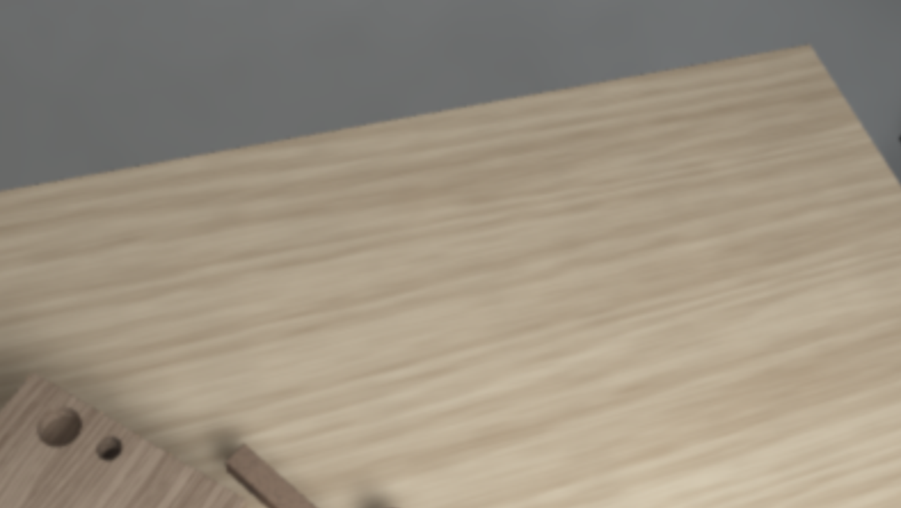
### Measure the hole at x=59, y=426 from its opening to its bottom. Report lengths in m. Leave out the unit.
0.015

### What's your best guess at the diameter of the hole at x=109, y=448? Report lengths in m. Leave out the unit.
0.015

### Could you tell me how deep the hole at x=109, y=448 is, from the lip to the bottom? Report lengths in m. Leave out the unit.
0.019

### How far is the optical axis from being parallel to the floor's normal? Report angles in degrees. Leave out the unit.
33

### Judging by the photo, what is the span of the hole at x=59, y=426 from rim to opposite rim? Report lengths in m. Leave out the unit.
0.025

